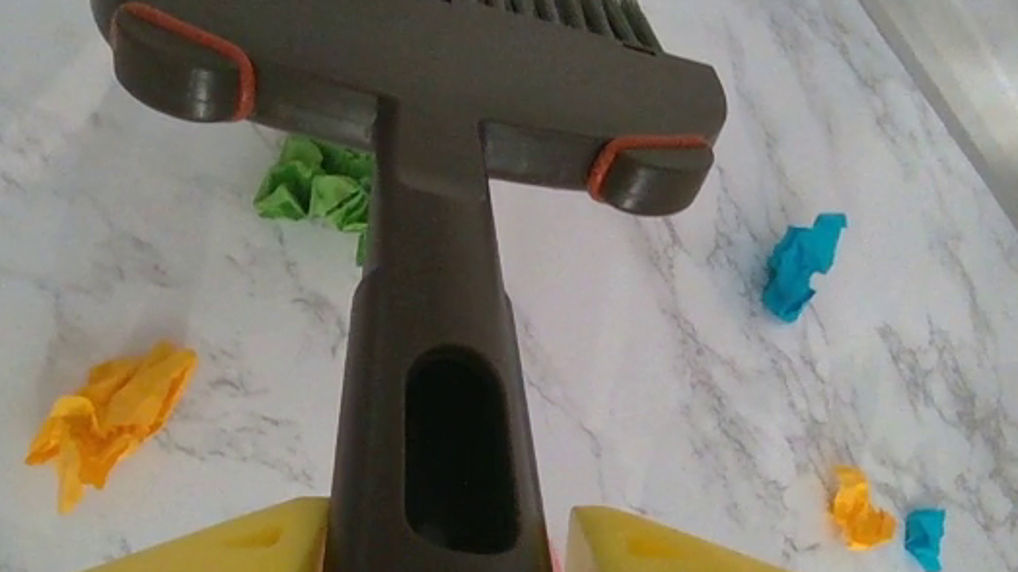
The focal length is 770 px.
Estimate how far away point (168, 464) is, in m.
0.25
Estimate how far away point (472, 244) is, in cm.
11.2
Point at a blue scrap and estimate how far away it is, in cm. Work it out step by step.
Pixel: (804, 251)
Endpoints: (769, 310), (829, 214)
Apparent span = sqrt((829 - 769)^2 + (310 - 214)^2) = 113 px
Physical span: about 5.6 cm
Distance from the camera = focal length * physical span / apparent span = 770 * 5.6 / 113 = 38.2 cm
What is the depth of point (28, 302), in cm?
23.5
